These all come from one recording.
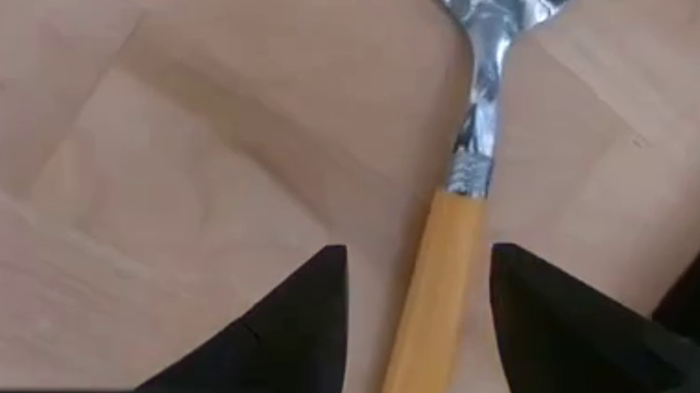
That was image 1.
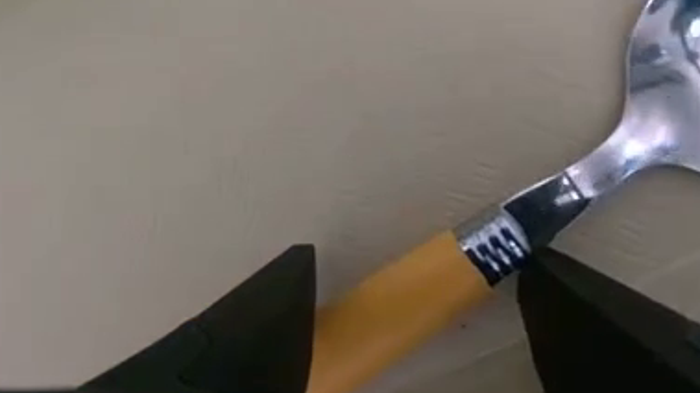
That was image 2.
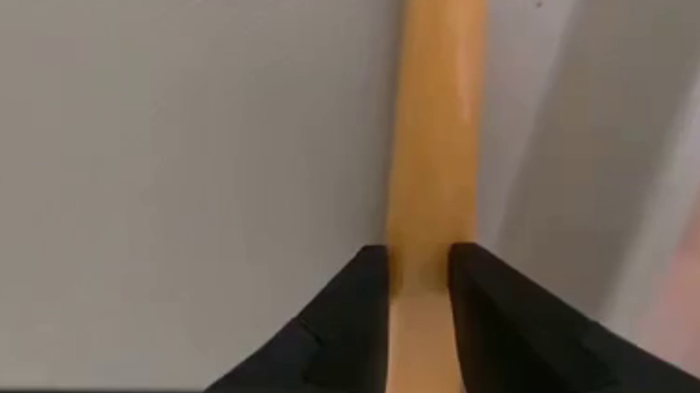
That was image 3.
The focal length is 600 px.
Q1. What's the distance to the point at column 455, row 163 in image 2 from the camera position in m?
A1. 0.108 meters

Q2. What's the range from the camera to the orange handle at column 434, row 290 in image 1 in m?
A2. 0.141 meters

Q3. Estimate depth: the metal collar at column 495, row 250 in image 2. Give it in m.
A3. 0.100 meters

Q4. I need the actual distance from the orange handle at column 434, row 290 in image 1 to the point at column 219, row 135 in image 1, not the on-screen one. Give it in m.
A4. 0.061 meters

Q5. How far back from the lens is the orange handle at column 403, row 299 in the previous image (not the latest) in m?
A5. 0.103 meters

